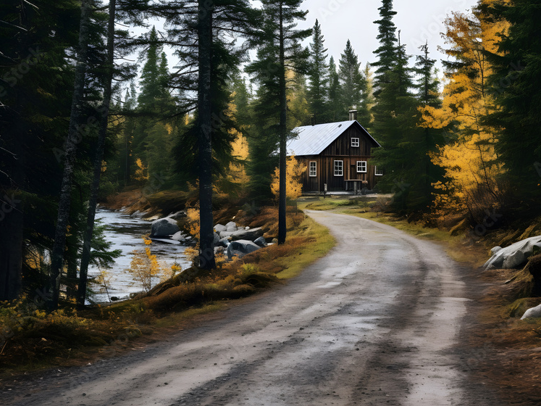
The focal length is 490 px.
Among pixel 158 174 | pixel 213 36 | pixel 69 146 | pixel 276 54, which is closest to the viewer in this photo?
pixel 69 146

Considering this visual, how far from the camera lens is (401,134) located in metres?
33.7

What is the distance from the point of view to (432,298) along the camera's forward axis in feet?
43.6

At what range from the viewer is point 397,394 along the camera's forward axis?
6.51 metres

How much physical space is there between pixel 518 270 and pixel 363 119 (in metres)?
61.9

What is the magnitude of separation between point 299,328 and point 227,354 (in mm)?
2203

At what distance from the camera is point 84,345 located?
9267mm

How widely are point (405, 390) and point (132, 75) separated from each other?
49.2ft

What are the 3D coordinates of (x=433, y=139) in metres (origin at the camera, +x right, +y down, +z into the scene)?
(10.57, -4.11, 31.50)

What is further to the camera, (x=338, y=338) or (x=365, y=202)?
(x=365, y=202)

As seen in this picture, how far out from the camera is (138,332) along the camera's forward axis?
34.0 ft

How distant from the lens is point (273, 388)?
22.5 feet

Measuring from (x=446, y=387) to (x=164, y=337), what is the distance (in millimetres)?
5882

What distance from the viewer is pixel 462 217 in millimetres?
26906

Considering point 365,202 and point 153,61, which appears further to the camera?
point 153,61

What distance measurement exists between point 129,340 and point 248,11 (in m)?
12.4

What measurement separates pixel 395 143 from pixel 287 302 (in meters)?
22.8

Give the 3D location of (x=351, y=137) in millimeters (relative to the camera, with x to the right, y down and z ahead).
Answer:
(8743, -7055, 52570)

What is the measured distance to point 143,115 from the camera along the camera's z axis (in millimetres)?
18151

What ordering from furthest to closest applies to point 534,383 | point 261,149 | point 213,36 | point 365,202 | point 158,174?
point 158,174, point 365,202, point 261,149, point 213,36, point 534,383

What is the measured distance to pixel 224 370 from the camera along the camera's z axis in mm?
7709

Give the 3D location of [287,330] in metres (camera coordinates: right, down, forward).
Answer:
(0.35, 2.68, 10.35)

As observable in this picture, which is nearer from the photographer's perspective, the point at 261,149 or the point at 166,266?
the point at 166,266
